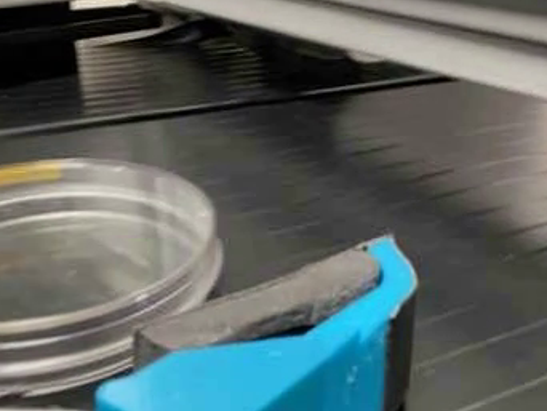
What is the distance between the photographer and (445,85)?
0.437m

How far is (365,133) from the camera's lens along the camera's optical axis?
1.161 feet

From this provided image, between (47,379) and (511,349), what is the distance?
118 millimetres

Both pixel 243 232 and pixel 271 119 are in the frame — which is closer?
pixel 243 232

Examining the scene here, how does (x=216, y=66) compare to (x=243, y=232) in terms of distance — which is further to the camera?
(x=216, y=66)

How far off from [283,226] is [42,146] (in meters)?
0.130

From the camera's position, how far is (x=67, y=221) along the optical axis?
236 millimetres

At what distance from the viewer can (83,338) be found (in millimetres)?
172

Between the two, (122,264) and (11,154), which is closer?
(122,264)

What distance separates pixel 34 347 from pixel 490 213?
0.570 ft

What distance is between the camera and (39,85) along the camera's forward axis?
16.26 inches

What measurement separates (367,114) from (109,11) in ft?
0.621

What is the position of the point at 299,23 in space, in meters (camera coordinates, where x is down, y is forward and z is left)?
(-0.093, 0.365, -0.013)

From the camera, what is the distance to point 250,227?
0.838ft

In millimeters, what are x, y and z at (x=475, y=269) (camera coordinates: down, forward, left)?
(21, 232, -66)

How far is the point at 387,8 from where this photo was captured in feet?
1.037

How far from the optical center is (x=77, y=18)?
0.440 metres

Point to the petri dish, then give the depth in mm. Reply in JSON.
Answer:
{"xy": [32, 267], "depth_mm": 216}
